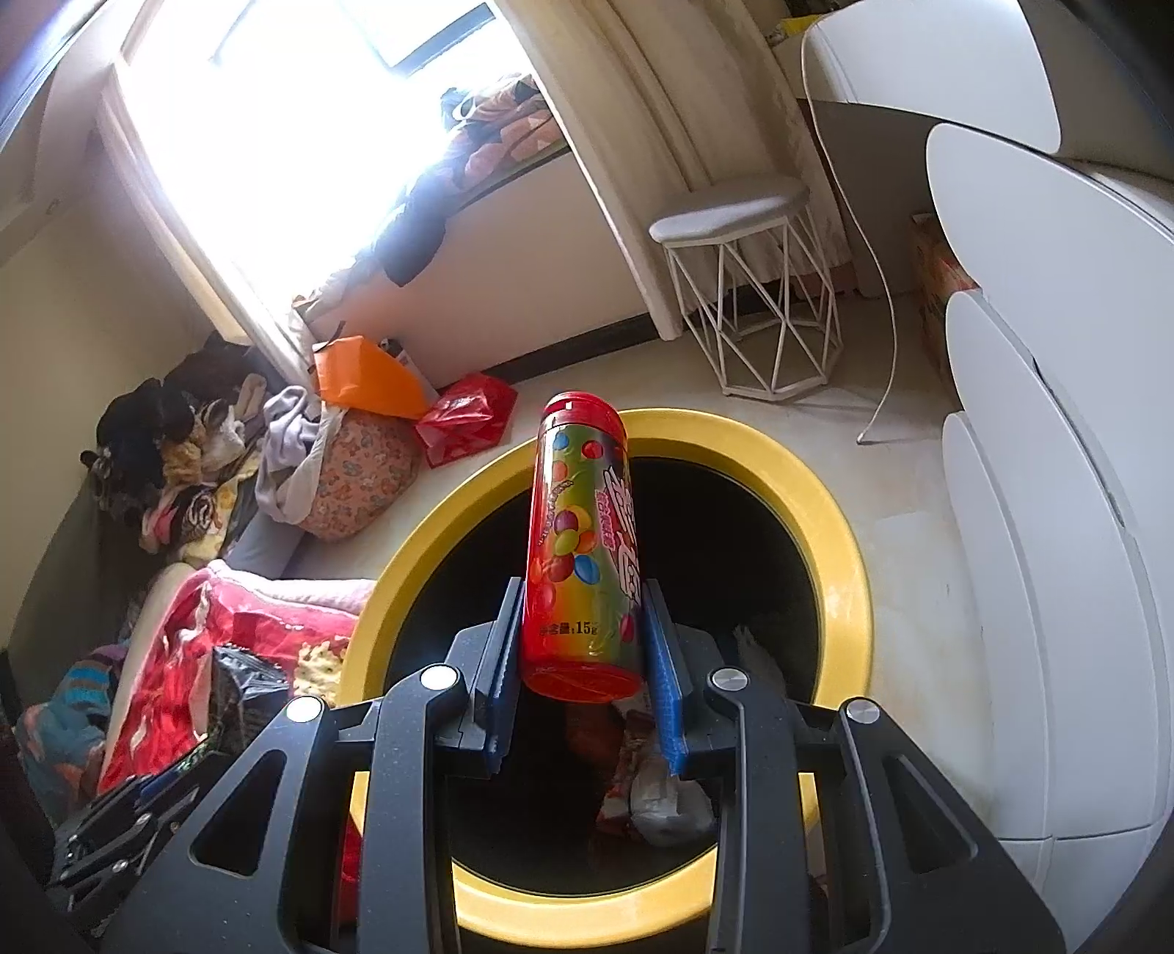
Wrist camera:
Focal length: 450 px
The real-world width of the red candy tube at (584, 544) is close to 1 inch.
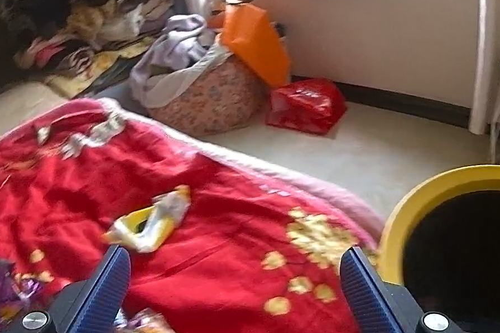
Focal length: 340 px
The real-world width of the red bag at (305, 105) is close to 14 inches.
